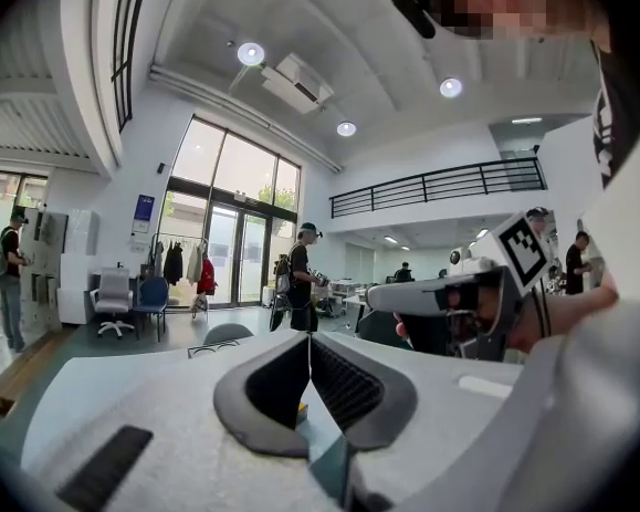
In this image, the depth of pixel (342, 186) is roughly 5.78 metres.
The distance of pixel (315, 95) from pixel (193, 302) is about 5.03 metres.
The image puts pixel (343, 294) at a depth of 5.16 metres.
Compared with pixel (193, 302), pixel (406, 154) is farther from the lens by 1.73 metres.
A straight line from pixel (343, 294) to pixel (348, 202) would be 3.07 metres long.
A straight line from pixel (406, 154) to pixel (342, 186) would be 2.42 metres long.
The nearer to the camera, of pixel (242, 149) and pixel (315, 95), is pixel (315, 95).
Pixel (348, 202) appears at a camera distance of 5.53 metres.
